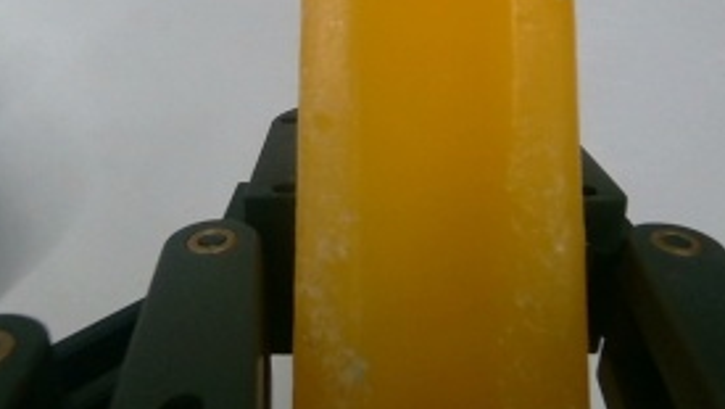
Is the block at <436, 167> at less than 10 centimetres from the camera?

Yes.

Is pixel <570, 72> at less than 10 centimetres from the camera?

Yes.

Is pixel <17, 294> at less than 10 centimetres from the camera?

No.

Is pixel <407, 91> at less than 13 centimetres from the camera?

Yes.

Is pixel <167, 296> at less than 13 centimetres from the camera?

Yes.

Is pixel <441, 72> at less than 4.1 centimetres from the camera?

No.

